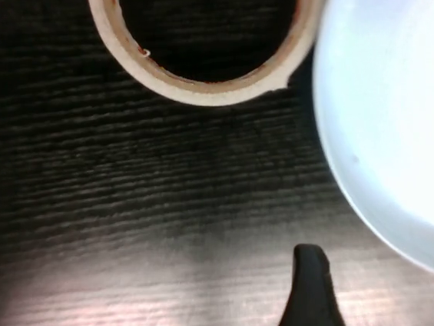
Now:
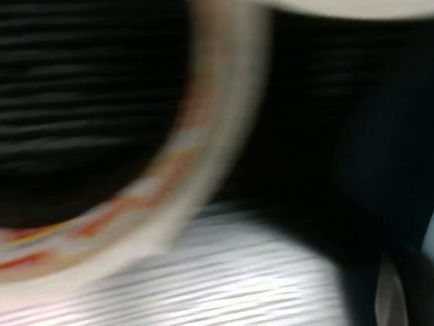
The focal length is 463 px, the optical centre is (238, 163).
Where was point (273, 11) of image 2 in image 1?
out of view
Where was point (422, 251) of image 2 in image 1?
on the gripper
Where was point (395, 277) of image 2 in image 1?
on the gripper
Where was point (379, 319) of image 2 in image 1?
on the gripper
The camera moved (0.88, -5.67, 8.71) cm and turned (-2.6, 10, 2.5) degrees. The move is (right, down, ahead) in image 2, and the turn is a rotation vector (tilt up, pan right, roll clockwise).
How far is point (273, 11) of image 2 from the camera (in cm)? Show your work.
In image 1: out of view, so can't triangulate
Depth ≈ 10.4 cm
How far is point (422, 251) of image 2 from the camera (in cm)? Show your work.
In image 1: it moves with the camera, so can't triangulate
Depth ≈ 10.5 cm
